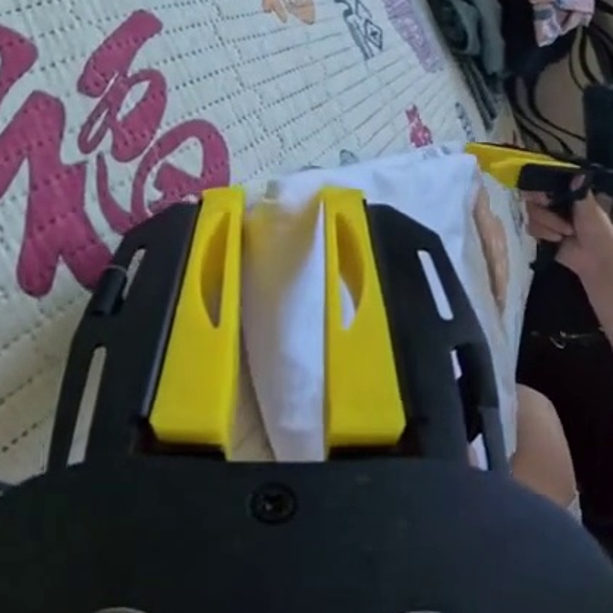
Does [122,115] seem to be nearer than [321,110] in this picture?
Yes

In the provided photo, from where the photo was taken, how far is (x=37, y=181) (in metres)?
0.12

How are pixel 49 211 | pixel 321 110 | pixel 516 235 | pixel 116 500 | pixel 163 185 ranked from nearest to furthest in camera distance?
pixel 116 500
pixel 49 211
pixel 163 185
pixel 321 110
pixel 516 235

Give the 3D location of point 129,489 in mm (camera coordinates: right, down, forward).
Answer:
(-24, 28, 55)

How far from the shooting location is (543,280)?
0.81 metres

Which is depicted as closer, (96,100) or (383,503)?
(383,503)

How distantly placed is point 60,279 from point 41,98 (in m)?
0.07

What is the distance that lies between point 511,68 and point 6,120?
0.67m

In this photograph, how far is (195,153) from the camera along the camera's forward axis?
0.567ft

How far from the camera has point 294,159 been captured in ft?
0.73

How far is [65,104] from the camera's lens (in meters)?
0.13

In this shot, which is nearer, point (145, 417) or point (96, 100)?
point (145, 417)

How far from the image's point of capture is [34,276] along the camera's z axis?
125 mm

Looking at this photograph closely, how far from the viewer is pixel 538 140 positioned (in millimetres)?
744

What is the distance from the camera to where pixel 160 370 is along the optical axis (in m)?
0.08

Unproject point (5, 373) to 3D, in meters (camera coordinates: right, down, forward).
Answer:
(-0.099, 0.029, 0.119)

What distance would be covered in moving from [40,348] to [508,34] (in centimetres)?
67.3

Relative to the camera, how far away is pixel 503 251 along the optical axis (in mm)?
518

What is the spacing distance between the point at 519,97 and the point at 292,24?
0.70m

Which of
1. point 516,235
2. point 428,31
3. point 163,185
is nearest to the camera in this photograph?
point 163,185

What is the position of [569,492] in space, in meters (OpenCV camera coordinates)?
(0.330, 0.261, 0.461)

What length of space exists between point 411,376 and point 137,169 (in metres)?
0.14

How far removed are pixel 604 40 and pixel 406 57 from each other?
644mm
